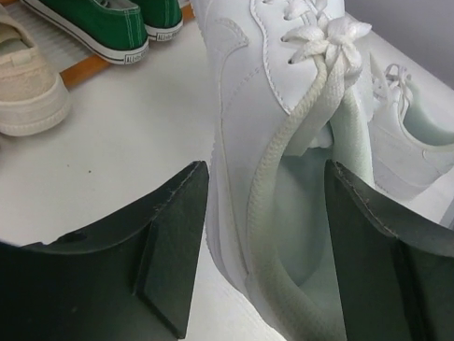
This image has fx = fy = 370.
### If this photo were flipped vertically, top to bottom, would the white shoe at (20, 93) be on the right or left side of the white sneaker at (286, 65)?
left

### Which way should the camera pan to bring the white shoe to the centre of the view, right or left?
left

### If they were exactly equal in size, which would fill less of the frame: the white sneaker or the white shoe?
the white shoe

